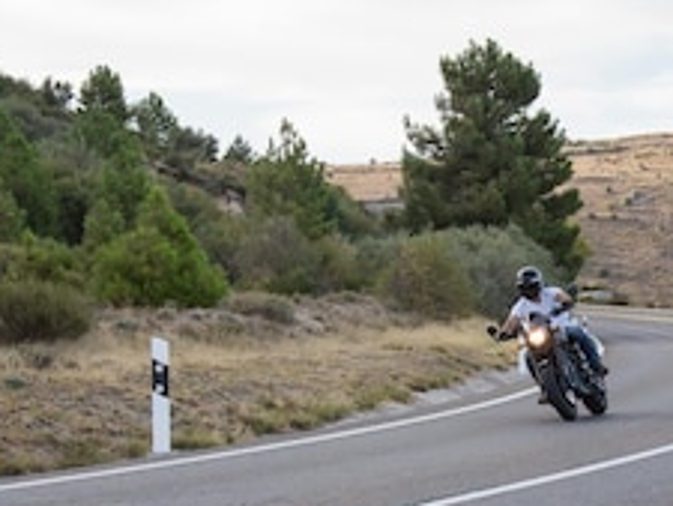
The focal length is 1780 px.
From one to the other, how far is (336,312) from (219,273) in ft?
10.0

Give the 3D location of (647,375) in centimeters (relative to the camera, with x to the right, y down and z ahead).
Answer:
(515, 202, 2921)

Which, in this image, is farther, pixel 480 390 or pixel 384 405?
pixel 480 390

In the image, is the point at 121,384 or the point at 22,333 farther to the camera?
the point at 22,333

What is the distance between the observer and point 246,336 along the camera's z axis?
116 ft

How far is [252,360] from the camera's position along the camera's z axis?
27730 mm

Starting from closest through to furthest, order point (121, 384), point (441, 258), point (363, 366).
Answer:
point (121, 384), point (363, 366), point (441, 258)

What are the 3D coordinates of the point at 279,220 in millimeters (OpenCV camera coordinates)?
(-1666, -970, 54025)

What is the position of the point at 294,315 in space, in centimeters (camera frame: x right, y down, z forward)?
(-92, 141, 4032)

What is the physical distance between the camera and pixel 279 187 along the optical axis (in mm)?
61572

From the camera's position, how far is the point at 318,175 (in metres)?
64.6

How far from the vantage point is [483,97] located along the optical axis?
71562mm

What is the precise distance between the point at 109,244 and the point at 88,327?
10.1 meters

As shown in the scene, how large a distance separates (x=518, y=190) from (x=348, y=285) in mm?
17611

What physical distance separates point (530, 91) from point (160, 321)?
123ft

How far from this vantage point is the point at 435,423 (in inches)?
728

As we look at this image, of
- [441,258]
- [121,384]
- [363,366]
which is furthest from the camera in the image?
[441,258]

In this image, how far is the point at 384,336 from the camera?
126 ft

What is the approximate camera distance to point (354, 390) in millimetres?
24341

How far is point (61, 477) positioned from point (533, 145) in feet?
197

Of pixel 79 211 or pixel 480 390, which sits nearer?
pixel 480 390

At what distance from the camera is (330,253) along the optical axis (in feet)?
180

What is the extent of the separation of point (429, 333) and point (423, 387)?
1346 cm
